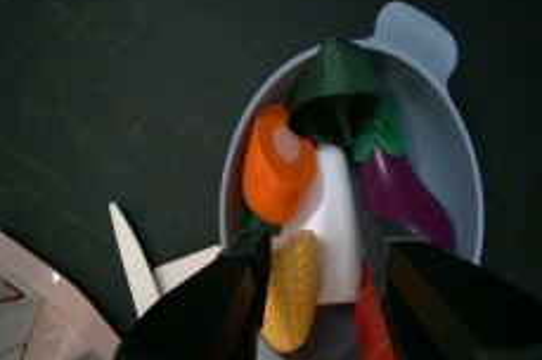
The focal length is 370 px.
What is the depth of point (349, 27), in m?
0.219
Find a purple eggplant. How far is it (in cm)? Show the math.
Pixel: (389, 185)
Edge pixels: (366, 202), (418, 175)
Apparent size = sqrt((418 - 366)^2 + (202 - 175)^2) = 59 px
Real size: about 2.8 cm
Distance from the camera = focal length * real size / apparent size = 370 * 2.8 / 59 = 17.6 cm
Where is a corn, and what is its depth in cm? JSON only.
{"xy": [294, 271], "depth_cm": 15.5}
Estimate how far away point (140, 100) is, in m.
0.227
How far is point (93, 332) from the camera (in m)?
0.216
